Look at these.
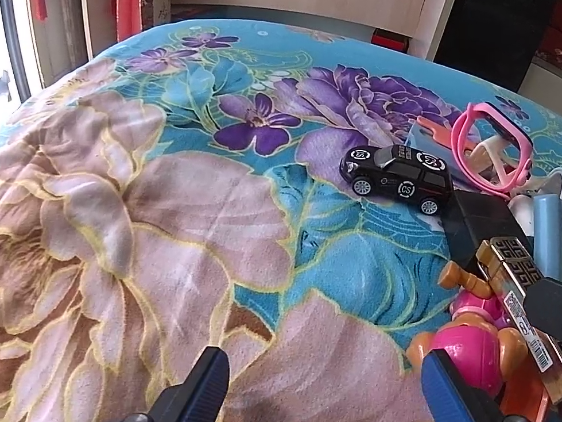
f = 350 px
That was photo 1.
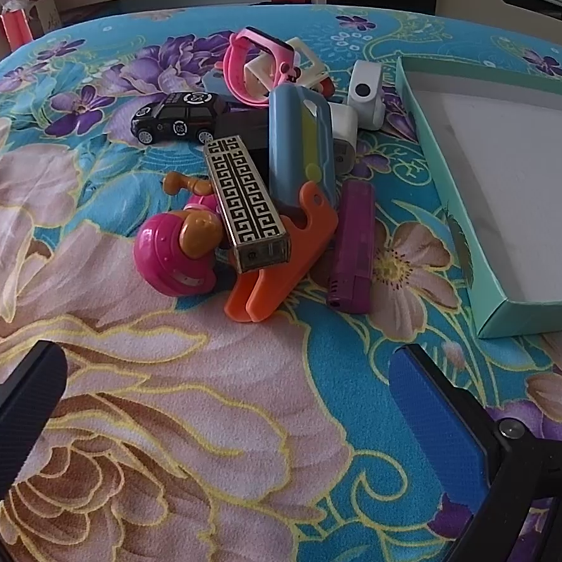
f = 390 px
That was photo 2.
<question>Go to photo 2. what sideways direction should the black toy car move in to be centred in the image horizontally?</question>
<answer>right</answer>
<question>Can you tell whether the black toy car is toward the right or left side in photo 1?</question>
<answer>right</answer>
